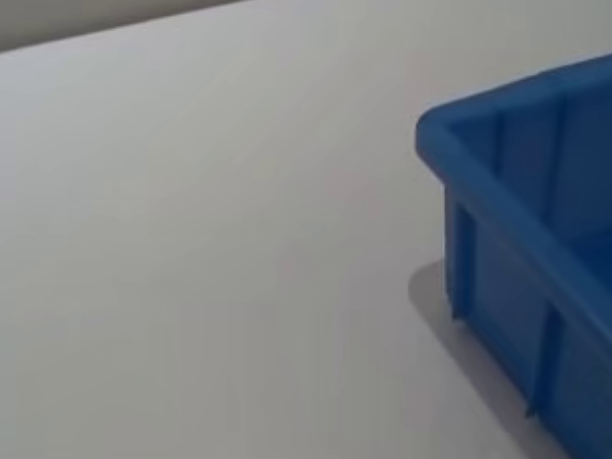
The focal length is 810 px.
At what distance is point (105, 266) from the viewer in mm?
313

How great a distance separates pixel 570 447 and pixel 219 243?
6.09 inches

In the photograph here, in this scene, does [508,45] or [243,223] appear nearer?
[243,223]

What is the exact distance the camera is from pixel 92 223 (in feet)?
1.092

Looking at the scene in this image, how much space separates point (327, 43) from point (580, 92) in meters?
0.208

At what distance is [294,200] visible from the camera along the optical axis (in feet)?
1.093

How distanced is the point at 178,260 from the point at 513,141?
134 millimetres

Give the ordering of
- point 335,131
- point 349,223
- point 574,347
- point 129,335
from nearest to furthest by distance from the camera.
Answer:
point 574,347 < point 129,335 < point 349,223 < point 335,131

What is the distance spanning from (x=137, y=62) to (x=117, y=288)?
0.554ft

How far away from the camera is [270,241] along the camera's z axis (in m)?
0.315

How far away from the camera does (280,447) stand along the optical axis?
0.243 meters

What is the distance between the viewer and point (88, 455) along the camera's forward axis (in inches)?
9.79

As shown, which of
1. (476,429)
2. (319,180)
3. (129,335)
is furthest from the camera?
(319,180)

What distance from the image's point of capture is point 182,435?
9.88 inches

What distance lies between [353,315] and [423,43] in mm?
201

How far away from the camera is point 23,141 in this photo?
1.254ft

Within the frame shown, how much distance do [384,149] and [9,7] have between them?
22.8cm

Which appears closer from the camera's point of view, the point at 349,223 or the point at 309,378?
the point at 309,378

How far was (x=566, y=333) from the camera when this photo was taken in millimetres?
197

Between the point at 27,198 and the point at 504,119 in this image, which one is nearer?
the point at 504,119

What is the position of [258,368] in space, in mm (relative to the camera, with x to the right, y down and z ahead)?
(-15, 46, 268)

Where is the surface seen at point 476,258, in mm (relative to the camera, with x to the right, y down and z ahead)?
(52, 9, 241)

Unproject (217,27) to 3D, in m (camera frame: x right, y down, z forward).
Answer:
(-0.047, -0.111, 0.457)
